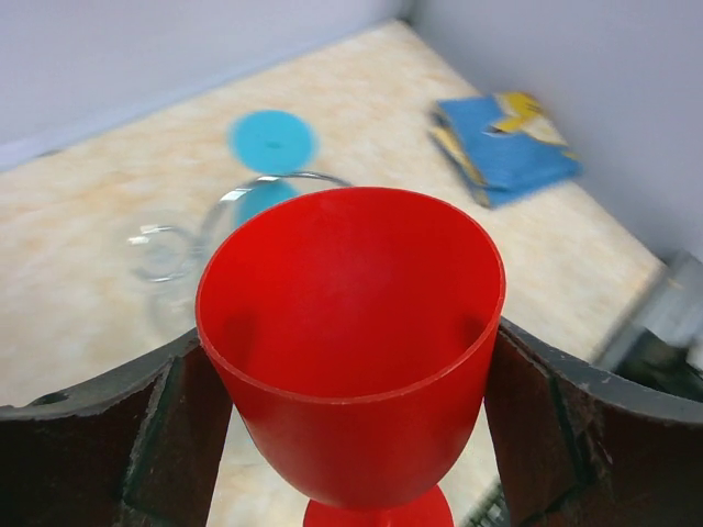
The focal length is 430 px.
Question: For the spot at column 382, row 335 and the spot at column 76, row 389, whose distance to the camera is larger?
Answer: spot at column 382, row 335

Question: Camera-to-spot at column 243, row 395 range? Give it in millimeters.
Answer: 95

Question: Which object lies further away from the lens, the spot at column 105, row 344 or the spot at column 676, row 124?
Answer: spot at column 676, row 124

Question: I'd like the distance from the camera to the spot at column 520, row 322. Give it in millimeters.
Answer: 630

